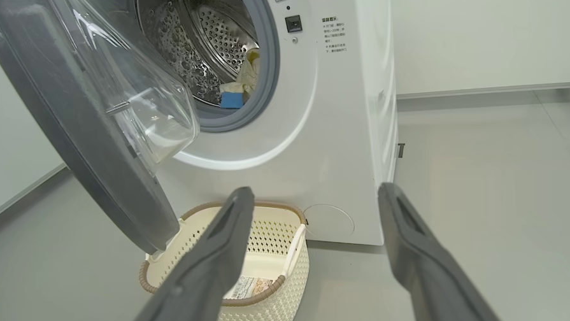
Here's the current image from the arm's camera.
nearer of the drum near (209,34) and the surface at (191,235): the surface at (191,235)
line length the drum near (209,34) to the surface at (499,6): 79.1 centimetres
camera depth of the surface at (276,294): 47.1 centimetres
